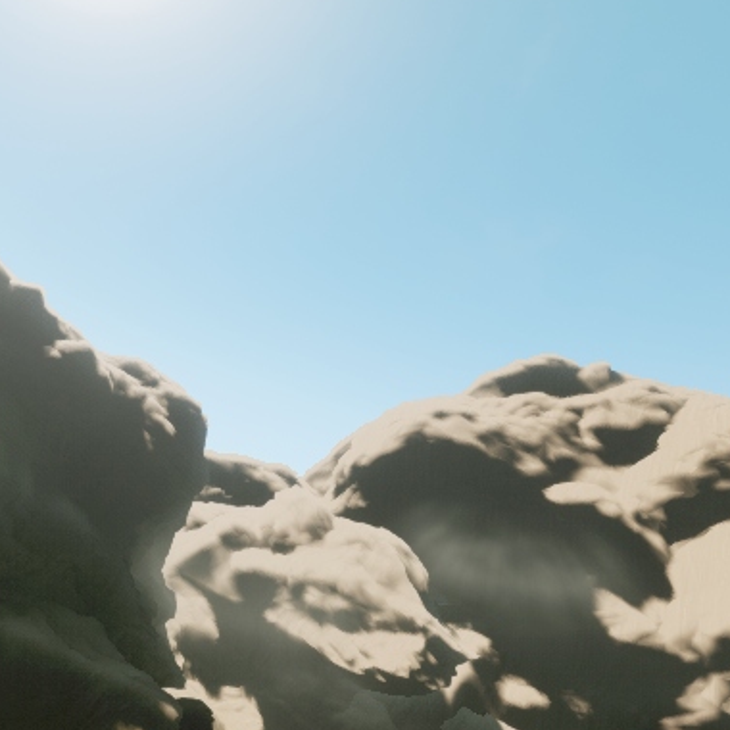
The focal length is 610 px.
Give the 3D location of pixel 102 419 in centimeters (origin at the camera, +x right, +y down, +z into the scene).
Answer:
(-2294, 478, 5100)

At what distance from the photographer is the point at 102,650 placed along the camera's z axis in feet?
126

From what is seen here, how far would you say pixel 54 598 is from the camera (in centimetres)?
4018

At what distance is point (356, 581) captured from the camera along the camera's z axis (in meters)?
73.4

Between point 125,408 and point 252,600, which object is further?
point 252,600

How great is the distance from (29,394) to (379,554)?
4796cm

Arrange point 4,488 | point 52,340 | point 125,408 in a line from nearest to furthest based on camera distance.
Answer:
point 4,488 → point 52,340 → point 125,408

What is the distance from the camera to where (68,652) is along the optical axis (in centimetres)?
3449

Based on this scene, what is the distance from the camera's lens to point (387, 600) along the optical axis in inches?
2811

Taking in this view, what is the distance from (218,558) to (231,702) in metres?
18.8

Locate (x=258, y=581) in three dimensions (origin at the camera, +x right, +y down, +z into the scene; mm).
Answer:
(-13881, 27004, 76847)

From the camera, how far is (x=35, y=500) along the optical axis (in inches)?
1590

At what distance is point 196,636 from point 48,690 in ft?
124

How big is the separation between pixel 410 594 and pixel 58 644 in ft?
147

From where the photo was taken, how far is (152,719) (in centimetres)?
3463

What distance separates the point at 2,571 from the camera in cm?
3671

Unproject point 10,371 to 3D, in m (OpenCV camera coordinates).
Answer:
(-26.53, 0.56, 42.88)

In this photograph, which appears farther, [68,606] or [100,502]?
[100,502]

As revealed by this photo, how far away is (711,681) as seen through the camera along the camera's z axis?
86.8 m

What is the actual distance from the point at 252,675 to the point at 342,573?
1496 centimetres

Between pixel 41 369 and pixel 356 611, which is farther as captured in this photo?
pixel 356 611

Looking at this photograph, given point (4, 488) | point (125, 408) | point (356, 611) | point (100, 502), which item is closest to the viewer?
point (4, 488)

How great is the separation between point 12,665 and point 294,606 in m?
44.6
